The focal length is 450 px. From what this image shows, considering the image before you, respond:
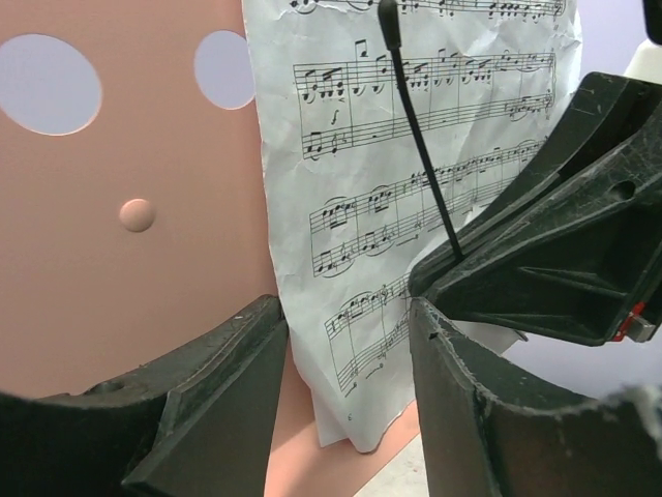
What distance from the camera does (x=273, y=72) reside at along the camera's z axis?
5.02 inches

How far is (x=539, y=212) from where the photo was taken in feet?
0.534

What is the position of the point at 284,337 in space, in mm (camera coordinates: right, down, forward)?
(-15, 29, 147)

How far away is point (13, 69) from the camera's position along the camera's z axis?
93mm

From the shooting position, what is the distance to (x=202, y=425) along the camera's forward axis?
7.5 centimetres

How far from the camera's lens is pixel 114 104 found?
0.106 m

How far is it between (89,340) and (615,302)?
179mm

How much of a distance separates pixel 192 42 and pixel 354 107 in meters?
0.056

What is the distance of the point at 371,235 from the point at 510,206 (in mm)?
57

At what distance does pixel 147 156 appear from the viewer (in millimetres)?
112

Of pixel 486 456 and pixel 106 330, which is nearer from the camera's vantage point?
pixel 486 456

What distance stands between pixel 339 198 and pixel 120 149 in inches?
2.86

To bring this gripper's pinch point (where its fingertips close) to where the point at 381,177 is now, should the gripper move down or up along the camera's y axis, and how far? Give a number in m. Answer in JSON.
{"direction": "up", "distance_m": 0.046}

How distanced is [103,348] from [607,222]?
17.2cm

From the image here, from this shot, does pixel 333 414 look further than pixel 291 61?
Yes

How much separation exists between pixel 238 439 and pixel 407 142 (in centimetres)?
12.5

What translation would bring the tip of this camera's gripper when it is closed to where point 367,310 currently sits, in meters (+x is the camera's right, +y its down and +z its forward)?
(0.011, 0.006, 0.032)

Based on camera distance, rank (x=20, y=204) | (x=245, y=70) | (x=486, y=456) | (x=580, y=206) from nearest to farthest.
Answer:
(x=486, y=456)
(x=20, y=204)
(x=245, y=70)
(x=580, y=206)

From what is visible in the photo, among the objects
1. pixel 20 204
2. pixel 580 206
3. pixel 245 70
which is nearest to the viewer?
pixel 20 204

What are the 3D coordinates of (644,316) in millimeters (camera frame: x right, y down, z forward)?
(130, 28, 175)

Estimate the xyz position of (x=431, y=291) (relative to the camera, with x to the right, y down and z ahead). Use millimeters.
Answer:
(38, 16, 163)

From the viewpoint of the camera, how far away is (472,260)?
16.3 cm

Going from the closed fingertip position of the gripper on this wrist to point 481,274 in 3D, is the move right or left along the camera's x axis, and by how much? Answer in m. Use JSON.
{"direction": "right", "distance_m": 0.051}

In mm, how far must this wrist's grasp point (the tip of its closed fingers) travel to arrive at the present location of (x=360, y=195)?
42

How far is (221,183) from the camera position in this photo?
0.126m

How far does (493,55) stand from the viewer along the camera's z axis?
0.199m

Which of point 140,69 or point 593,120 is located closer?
point 140,69
